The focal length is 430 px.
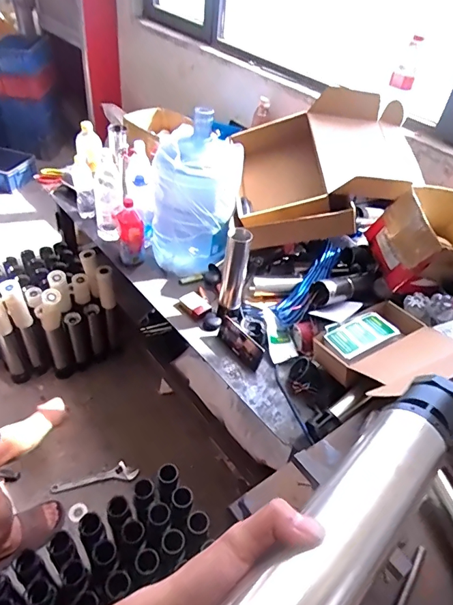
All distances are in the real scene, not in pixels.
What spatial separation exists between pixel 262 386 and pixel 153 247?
0.63m

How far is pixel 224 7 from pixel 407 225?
1.86 metres

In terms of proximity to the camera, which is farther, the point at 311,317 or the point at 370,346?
the point at 311,317

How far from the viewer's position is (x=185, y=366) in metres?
1.65

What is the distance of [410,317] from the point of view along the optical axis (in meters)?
1.13

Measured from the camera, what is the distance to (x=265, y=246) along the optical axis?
1317mm

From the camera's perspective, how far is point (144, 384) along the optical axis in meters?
1.76

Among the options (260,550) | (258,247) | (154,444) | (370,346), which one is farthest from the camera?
(154,444)

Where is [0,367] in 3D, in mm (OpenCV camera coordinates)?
(-941, 268, 1794)

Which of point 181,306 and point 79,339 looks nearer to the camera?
point 181,306

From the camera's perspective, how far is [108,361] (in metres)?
1.80

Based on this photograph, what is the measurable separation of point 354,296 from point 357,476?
101.3cm

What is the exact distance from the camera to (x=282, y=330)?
1266mm

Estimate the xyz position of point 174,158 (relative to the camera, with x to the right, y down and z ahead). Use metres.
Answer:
(-0.147, -0.411, 1.228)

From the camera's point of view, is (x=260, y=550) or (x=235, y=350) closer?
(x=260, y=550)

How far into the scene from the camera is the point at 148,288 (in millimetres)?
1369

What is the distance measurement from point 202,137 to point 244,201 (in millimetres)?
255

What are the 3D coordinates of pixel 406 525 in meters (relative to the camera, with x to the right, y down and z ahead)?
(0.322, 0.398, 0.769)

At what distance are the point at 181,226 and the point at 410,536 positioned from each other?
0.98m

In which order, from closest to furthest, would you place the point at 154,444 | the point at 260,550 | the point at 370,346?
the point at 260,550, the point at 370,346, the point at 154,444

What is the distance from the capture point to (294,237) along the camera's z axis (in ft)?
4.26

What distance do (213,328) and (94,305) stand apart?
67.4 cm

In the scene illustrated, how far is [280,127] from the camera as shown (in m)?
1.52
